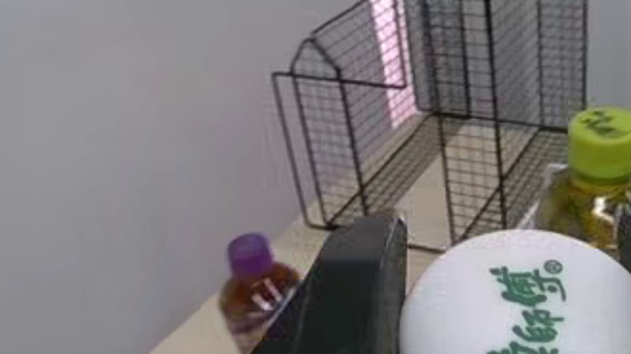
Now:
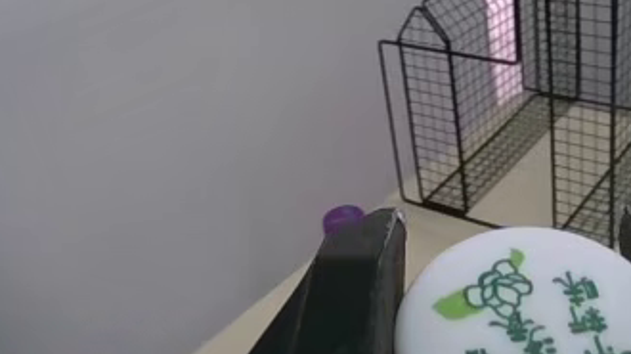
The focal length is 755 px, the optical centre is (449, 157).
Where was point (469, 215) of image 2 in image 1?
hidden
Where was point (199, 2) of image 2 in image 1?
[89, 45]
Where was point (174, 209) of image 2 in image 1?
[75, 252]
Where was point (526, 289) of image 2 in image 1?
moved
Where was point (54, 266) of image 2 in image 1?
out of view
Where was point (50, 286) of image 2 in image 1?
out of view
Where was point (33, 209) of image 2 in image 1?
out of view
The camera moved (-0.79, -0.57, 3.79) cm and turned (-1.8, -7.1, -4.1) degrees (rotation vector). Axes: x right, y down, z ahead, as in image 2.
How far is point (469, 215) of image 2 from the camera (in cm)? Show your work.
Same point in image 1: hidden, so can't triangulate
Depth by eye ≈ 73.2 cm
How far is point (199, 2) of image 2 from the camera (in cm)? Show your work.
Same point in image 1: (89, 45)
Lens distortion: small
Corrected for the turn = (89, 45) rotated by (1.8, 7.1, 4.1) degrees = (205, 5)
Disparity in x = 205 - 199 = 6 px, too small to triangulate
Depth by eye ≈ 72.2 cm
